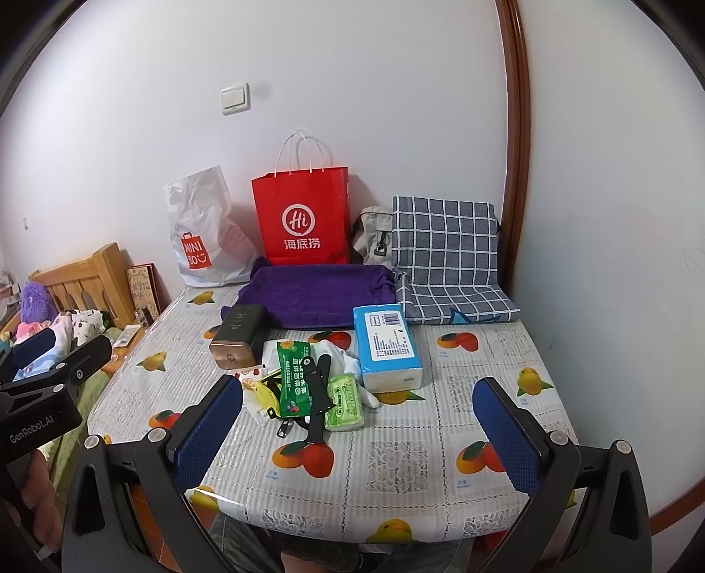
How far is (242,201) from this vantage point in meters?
0.736

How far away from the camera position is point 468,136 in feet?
2.053

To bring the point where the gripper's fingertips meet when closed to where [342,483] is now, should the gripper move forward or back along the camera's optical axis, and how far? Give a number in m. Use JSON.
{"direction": "forward", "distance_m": 0.156}

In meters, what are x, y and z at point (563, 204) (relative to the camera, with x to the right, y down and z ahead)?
(0.490, -0.229, 0.483)

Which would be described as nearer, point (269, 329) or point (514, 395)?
point (514, 395)

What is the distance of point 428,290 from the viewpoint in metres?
0.614

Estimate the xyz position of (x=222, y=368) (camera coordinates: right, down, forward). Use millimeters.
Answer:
(-254, 128, 450)

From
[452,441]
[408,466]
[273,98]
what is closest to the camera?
[408,466]

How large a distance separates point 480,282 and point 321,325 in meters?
0.399

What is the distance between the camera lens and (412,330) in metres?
0.527

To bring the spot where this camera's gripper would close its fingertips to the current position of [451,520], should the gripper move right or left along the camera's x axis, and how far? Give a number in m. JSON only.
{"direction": "right", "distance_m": 0.111}

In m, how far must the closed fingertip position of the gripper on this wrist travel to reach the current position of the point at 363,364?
0.265

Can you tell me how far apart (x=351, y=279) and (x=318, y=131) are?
16.59 inches

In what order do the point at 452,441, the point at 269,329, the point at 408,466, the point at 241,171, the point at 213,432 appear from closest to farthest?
the point at 213,432
the point at 408,466
the point at 452,441
the point at 269,329
the point at 241,171

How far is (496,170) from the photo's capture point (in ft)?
2.205

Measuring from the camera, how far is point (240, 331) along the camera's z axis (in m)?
0.443

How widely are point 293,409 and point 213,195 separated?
0.517 m

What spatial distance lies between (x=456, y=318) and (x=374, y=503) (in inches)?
15.00

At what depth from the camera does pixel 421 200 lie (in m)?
0.606

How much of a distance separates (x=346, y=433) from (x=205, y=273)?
56.0 centimetres

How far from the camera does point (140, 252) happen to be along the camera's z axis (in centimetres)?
81.9

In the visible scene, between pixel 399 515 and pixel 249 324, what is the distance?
388mm

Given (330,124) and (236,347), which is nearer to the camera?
(236,347)

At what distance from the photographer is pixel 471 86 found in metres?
0.539

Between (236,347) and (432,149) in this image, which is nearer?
(236,347)

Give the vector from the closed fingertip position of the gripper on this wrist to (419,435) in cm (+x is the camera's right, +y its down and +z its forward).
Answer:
(8.4, 15.2, 21.1)

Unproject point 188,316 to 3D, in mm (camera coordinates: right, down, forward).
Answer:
(-426, 40, 587)
